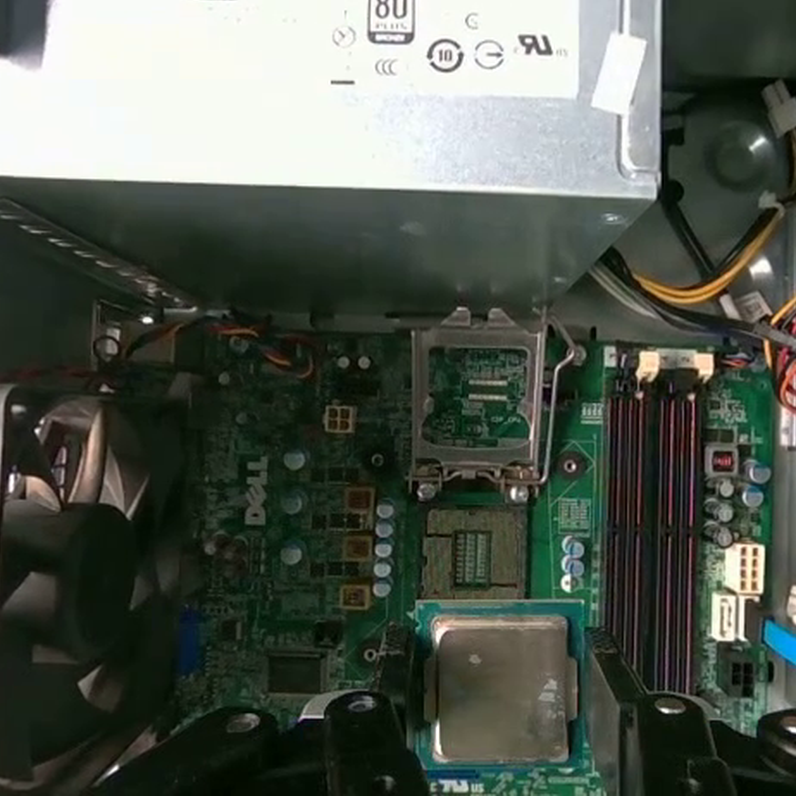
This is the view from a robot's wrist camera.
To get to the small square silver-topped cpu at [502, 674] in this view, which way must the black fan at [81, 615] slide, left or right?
right
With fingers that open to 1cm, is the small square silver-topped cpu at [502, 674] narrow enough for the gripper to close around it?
No.
